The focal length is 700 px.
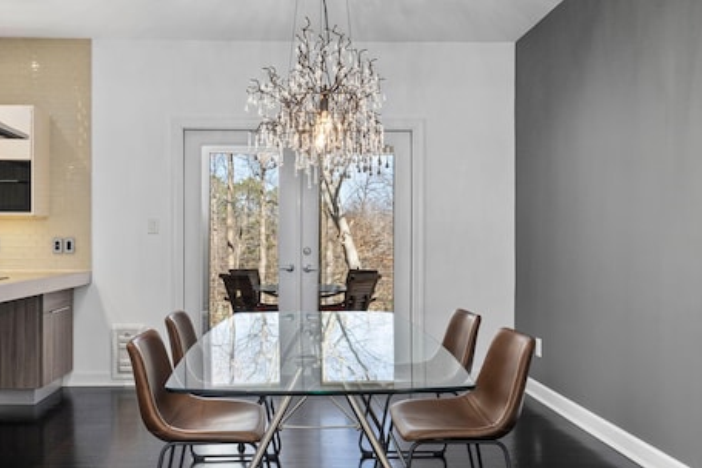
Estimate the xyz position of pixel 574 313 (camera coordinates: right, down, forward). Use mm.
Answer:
(1466, 520, 4607)

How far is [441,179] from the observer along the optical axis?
5871 mm

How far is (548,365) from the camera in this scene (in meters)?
5.06

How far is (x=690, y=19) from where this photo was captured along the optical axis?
3.32 m

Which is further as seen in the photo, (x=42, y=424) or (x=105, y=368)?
(x=105, y=368)

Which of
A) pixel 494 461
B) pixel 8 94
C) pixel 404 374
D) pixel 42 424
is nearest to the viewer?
pixel 404 374

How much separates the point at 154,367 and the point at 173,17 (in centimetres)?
336

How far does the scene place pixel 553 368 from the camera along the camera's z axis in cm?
497

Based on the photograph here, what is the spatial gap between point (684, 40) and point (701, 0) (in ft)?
0.64

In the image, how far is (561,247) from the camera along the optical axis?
486 centimetres

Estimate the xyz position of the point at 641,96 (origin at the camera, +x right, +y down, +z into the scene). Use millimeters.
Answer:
(1534, -726, 3779)

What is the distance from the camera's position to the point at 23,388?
15.9 ft

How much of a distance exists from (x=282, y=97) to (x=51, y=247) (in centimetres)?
293

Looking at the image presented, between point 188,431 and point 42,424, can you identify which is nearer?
point 188,431

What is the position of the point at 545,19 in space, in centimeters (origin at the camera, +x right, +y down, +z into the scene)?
(142, -156, 522)

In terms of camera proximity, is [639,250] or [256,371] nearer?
[256,371]

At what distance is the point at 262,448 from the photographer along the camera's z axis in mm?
2343

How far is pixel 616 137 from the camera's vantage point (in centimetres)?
406

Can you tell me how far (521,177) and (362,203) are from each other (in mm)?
1303

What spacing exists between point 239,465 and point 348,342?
3.76 ft

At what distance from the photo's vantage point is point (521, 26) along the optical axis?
548 cm

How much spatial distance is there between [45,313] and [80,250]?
85 centimetres

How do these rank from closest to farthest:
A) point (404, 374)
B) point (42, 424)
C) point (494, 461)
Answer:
point (404, 374) → point (494, 461) → point (42, 424)
